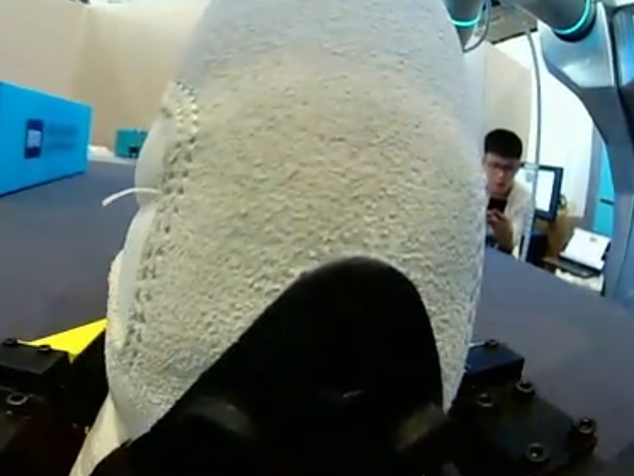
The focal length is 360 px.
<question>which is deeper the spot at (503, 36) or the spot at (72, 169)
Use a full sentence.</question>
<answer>Ranking the spot at (503, 36) and the spot at (72, 169) by depth, the farther comes out as the spot at (503, 36).</answer>
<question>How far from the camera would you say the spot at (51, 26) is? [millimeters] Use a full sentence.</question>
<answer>From the lens, the spot at (51, 26) is about 1733 mm away.</answer>
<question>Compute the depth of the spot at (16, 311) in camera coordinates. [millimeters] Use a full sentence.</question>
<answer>The distance between the lens and the spot at (16, 311) is 125 mm.</answer>
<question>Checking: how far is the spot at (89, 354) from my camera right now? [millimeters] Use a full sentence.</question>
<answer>The depth at the spot at (89, 354) is 72 mm.</answer>
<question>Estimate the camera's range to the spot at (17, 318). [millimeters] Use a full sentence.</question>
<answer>In camera coordinates, the spot at (17, 318) has a depth of 121 mm.</answer>
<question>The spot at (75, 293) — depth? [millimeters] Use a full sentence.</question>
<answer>From the lens, the spot at (75, 293) is about 164 mm away.</answer>
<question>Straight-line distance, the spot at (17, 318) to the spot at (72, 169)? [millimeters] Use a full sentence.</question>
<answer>The actual distance between the spot at (17, 318) and the spot at (72, 169) is close to 543 mm.</answer>
